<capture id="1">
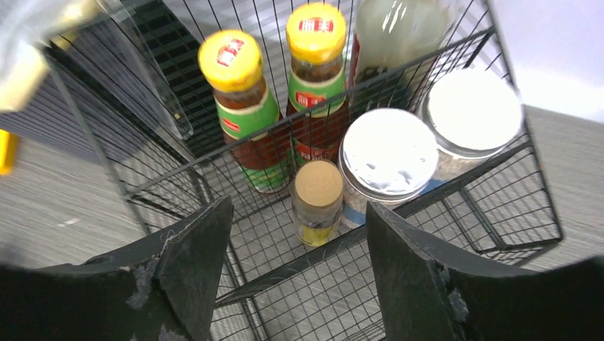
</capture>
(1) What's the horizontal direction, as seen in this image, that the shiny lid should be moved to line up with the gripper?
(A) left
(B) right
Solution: A
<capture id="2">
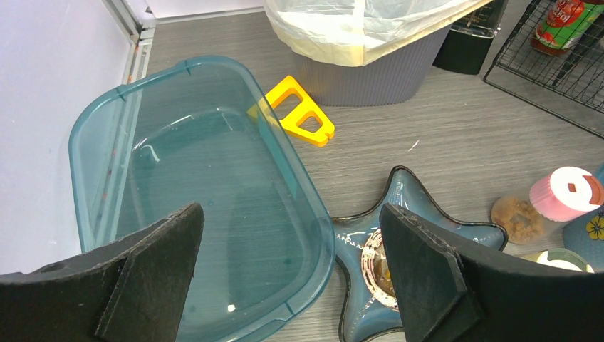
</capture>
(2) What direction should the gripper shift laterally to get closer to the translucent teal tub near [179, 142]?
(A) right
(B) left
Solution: B
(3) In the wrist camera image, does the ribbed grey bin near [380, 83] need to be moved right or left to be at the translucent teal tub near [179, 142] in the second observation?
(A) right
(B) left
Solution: B
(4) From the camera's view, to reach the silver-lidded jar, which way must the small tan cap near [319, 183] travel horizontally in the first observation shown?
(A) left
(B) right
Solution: B
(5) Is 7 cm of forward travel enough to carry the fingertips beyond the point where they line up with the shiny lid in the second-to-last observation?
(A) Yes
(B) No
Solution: A
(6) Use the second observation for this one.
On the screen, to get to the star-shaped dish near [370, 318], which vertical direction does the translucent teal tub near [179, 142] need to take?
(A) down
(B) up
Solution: A
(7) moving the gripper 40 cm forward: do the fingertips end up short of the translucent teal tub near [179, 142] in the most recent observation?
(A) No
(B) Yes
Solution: A
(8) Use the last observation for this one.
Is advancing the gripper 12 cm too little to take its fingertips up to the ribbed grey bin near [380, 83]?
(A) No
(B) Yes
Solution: B
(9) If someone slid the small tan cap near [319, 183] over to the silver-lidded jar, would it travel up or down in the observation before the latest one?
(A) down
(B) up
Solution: B
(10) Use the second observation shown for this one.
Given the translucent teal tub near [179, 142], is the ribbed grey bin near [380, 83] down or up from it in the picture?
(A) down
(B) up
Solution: B
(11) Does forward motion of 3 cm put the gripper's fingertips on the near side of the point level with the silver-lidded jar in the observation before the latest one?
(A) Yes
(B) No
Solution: A
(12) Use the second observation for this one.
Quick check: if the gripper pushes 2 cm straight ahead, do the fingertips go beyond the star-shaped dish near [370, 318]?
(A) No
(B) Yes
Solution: B
